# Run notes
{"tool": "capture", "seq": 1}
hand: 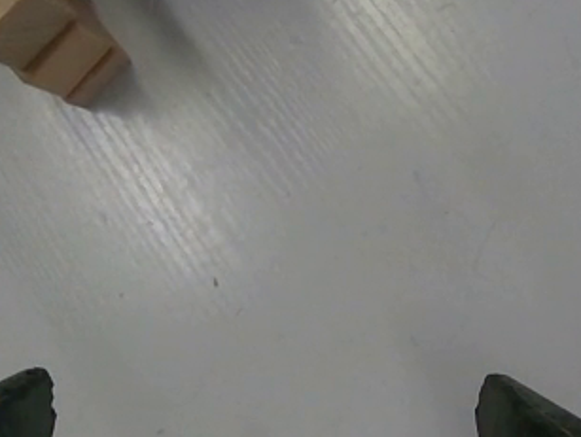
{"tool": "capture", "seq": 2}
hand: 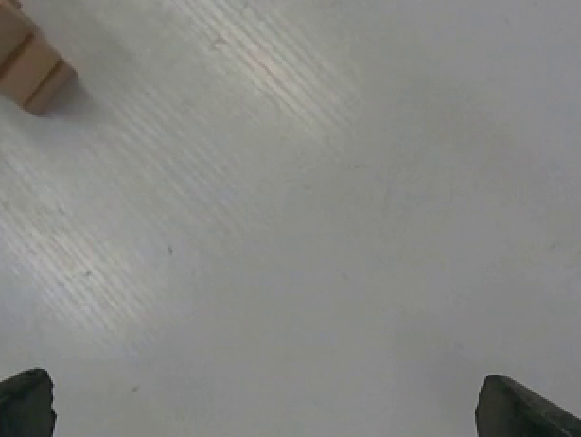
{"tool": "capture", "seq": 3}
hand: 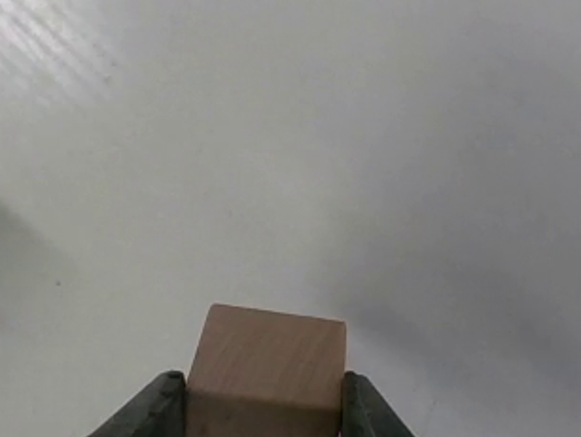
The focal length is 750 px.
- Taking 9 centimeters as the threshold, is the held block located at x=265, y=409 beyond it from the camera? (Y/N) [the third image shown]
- Y
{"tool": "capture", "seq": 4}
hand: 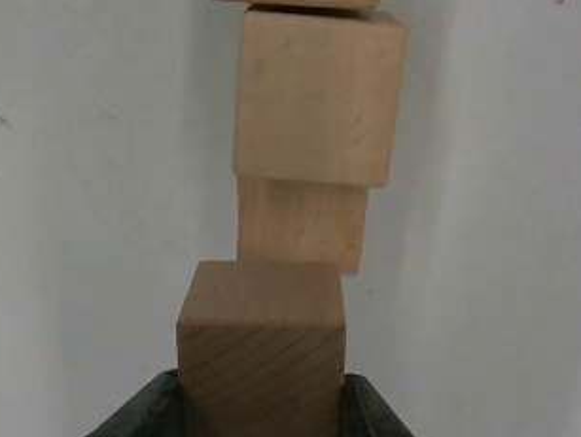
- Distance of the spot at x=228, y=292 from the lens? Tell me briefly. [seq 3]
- The spot at x=228, y=292 sits 22.2 centimeters from the camera.
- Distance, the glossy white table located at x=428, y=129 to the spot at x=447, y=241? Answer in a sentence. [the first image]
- The spot at x=447, y=241 lies at a distance from the glossy white table located at x=428, y=129 of about 4.3 centimeters.
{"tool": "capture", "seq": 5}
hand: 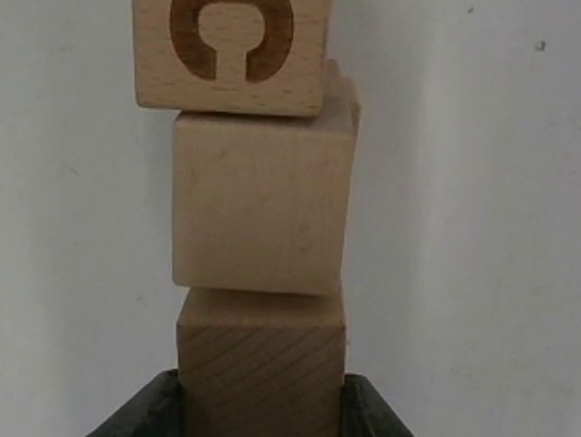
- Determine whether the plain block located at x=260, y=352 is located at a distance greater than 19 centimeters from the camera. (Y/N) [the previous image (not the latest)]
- N
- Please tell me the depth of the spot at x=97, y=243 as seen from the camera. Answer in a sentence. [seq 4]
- The range from the camera to the spot at x=97, y=243 is 26.0 centimeters.
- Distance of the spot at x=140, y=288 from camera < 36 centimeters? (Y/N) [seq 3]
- Y
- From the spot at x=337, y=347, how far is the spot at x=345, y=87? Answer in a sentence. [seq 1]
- The real-world distance between the spot at x=337, y=347 and the spot at x=345, y=87 is approximately 10.0 centimeters.
